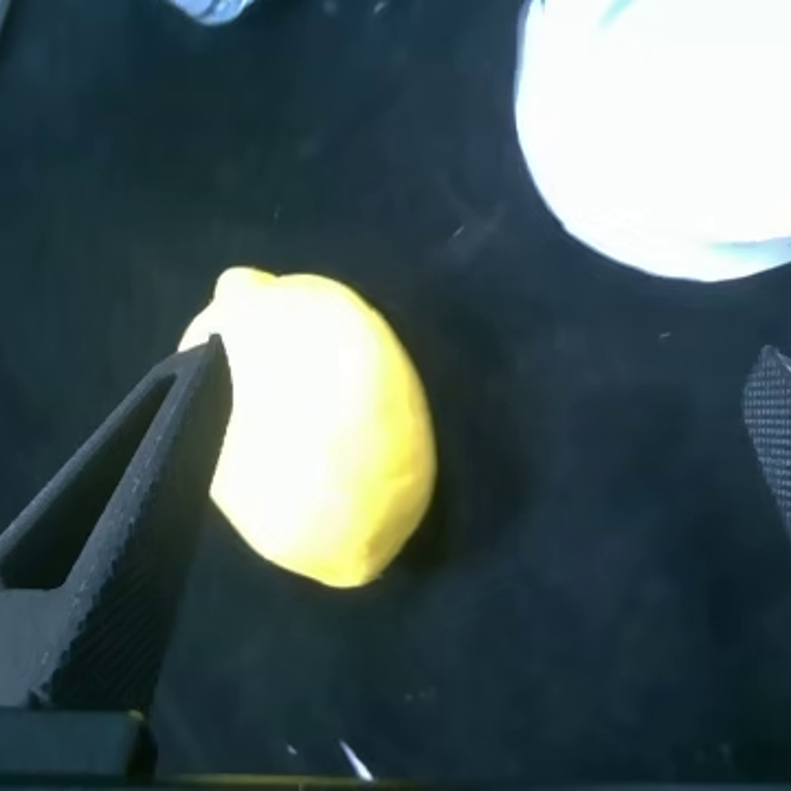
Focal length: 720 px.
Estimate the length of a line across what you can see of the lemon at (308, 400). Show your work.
True size ≈ 8.0 cm
Endpoints: (282, 275), (348, 587)
Apparent size = √((348 - 282)² + (587 - 275)²) = 319 px
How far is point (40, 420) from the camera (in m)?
0.25
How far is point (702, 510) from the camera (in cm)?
19.4
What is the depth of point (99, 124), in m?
0.25
